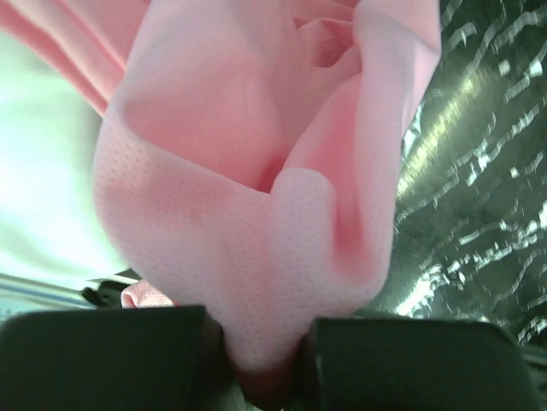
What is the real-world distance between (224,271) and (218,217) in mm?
14

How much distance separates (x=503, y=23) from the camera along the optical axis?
0.667ft

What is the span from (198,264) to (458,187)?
0.263 meters

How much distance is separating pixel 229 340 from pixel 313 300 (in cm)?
2.0

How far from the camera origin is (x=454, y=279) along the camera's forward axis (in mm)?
345

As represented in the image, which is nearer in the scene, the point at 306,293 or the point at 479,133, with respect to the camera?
the point at 306,293

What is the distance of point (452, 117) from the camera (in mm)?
240

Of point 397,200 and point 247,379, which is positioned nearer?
point 247,379

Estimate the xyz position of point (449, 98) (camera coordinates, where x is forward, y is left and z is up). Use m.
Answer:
(0.231, -0.122, 0.077)

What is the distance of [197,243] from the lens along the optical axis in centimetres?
8.1

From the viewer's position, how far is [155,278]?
7.9 cm

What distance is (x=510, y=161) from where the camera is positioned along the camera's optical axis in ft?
0.855

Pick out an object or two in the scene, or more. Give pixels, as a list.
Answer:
- pink t-shirt (255, 171)

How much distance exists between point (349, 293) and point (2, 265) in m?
0.392

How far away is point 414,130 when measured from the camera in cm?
24.6

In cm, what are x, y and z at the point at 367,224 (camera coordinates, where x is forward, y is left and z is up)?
(8.5, -2.4, -0.4)

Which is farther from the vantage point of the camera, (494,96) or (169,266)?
(494,96)

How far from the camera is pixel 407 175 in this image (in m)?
0.269
